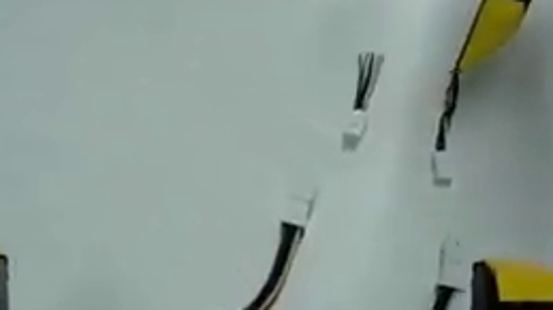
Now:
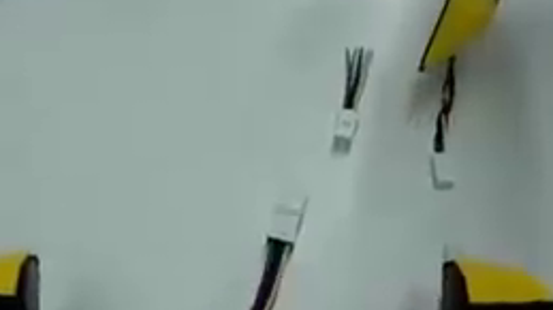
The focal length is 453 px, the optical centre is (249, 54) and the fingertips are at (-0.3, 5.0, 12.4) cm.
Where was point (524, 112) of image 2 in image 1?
[543, 116]
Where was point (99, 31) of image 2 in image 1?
[131, 32]
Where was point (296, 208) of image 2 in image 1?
[307, 198]
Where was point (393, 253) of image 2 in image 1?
[396, 240]
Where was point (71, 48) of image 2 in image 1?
[105, 47]
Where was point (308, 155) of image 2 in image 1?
[318, 151]
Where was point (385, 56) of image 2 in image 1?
[397, 62]
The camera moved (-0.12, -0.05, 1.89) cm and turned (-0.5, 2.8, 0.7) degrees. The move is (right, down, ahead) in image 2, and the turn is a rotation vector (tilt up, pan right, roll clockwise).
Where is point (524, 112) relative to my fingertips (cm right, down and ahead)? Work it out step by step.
In image 1: (543, 116)
Lens distortion: too large to triangulate
Depth by eye ≈ 22.0 cm
Right of the camera ≈ 15.5 cm
Down from the camera ≈ 3.3 cm
From the fingertips = (right, down, depth) - fingertips = (15.5, 3.3, 22.0) - (-0.3, 5.0, 12.4) = (15.8, -1.7, 9.6) cm
Between the fingers? no
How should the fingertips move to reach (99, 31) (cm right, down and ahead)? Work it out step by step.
In image 1: (131, 32)
Lens distortion: small
Corrected for the turn = (131, 32) rotated by (0.5, -2.8, -0.7) degrees = (107, 29)
Shift in x = 107 - 99 = 8 px, too small to triangulate
Depth by eye ≈ 28.7 cm
Right of the camera ≈ -9.9 cm
Down from the camera ≈ -1.5 cm
From the fingertips = (right, down, depth) - fingertips = (-9.9, -1.5, 28.7) - (-0.3, 5.0, 12.4) = (-9.6, -6.5, 16.3) cm
Between the fingers? no
